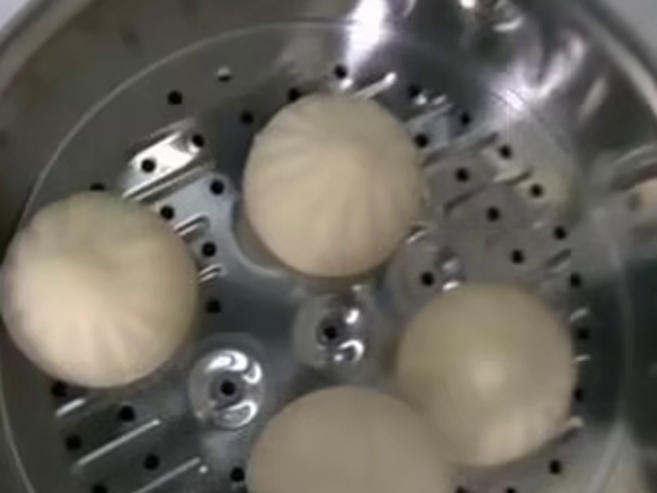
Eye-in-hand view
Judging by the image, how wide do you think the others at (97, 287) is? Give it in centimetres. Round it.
7
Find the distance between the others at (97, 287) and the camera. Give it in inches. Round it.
9
